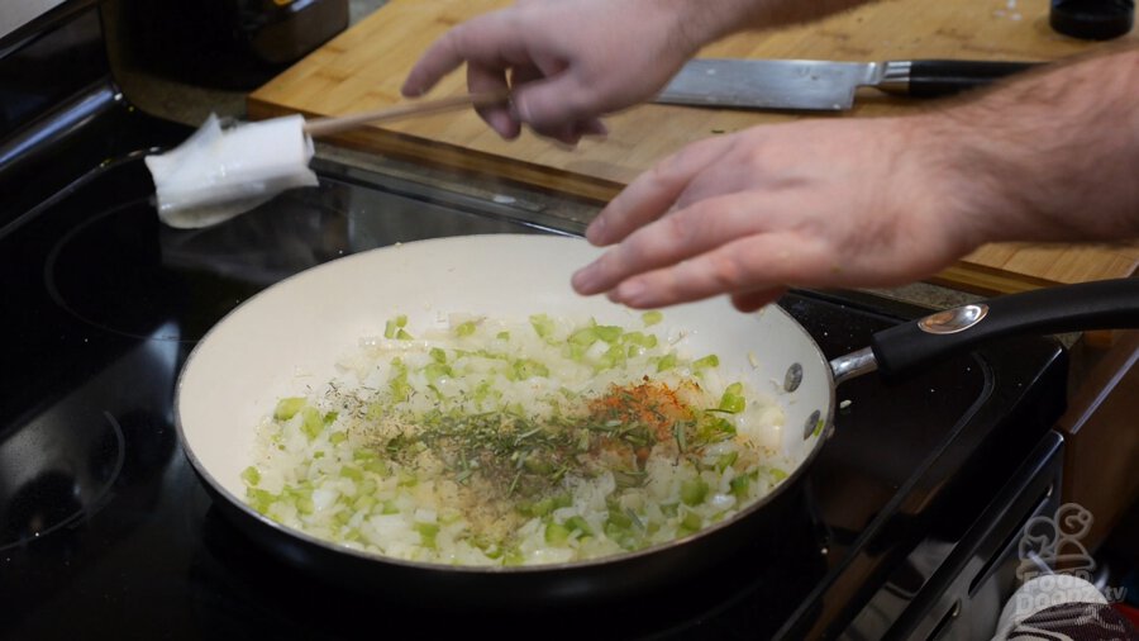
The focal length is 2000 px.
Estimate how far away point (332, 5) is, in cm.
129.6
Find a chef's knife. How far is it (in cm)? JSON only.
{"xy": [821, 81], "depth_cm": 120.5}
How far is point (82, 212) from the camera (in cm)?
113.7
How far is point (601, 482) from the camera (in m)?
0.90
